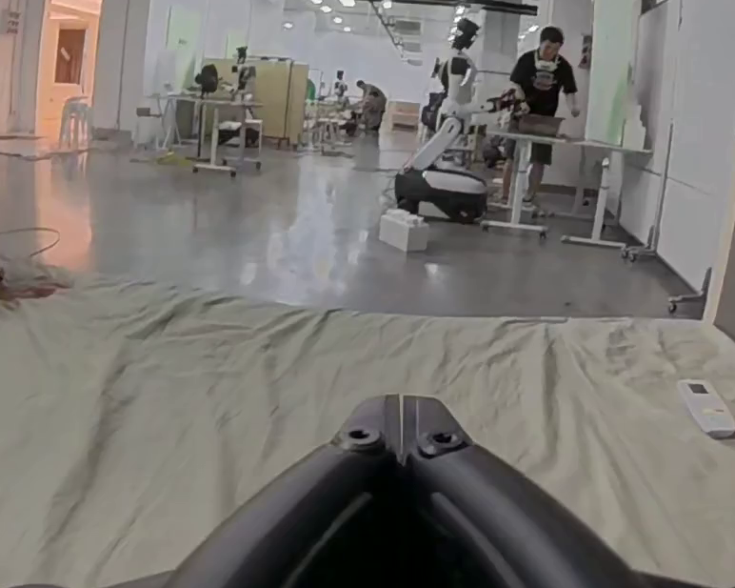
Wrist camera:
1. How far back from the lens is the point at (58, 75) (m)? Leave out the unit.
6.40
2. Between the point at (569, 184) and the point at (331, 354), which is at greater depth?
point at (569, 184)
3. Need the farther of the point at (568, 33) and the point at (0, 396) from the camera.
point at (568, 33)
